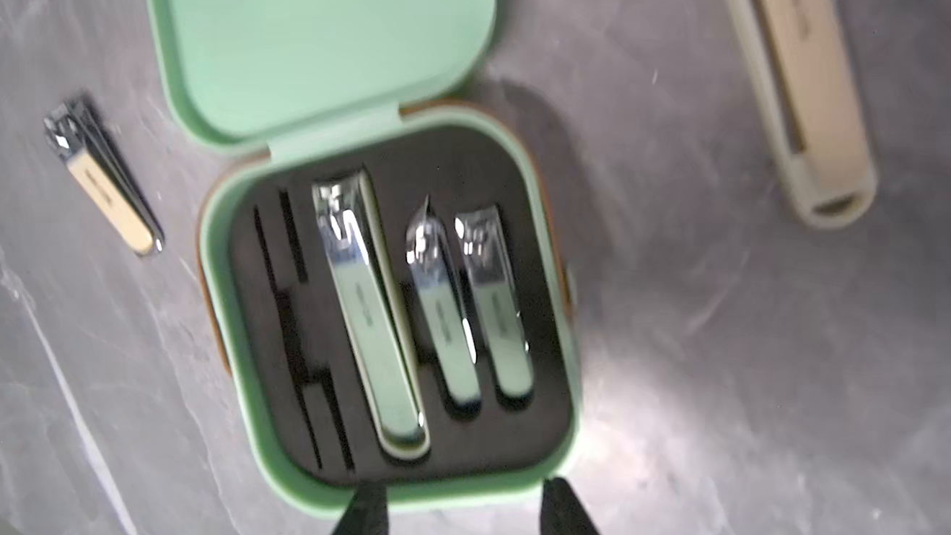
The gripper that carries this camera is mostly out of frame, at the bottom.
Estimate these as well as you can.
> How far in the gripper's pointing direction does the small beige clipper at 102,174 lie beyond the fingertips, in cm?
10.0 cm more.
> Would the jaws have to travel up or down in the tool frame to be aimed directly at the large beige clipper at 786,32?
To aim directly at the large beige clipper at 786,32, the end effector must shift, in its own frame, up.
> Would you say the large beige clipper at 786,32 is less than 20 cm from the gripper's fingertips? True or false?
true
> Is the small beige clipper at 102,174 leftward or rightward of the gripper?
Left, I think.
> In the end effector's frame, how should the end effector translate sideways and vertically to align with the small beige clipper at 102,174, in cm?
Move the gripper 12.0 cm left and 2.9 cm up.
